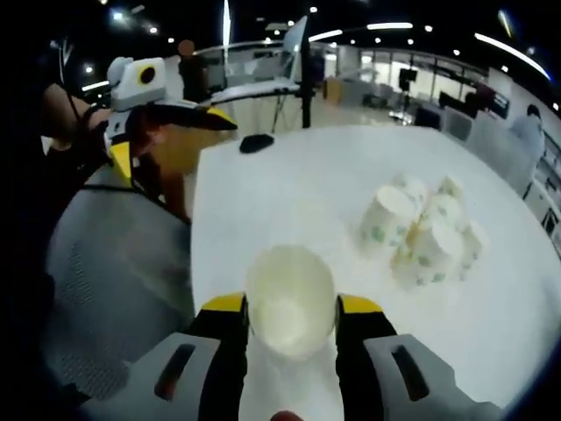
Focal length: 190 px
Prompt: Who is nearer to the camera, the point at <163, 206> or the point at <382, 103>? Use a full sentence.
Response: From the camera's viewpoint, the closer of the point at <163, 206> and the point at <382, 103> is the point at <163, 206>.

Prompt: Judge whether the point at <209, 134> lies more than 1 metre away from the camera.
Response: Yes.

Prompt: The point at <316, 78> to the point at <159, 290>, how far? [m] Use a full sentence.
Response: The estimated distance from the point at <159, 290> to the point at <316, 78> is 5.62 metres.

Prompt: The point at <316, 78> and the point at <412, 267>: which is further from the camera? Use a full sentence.
Response: Of the point at <316, 78> and the point at <412, 267>, the one farther from the camera is the point at <316, 78>.

Prompt: Depth to the point at <159, 290>, please. [m] Use a full sentence.
Response: Along the camera's viewing axis, the point at <159, 290> is 0.18 metres out.

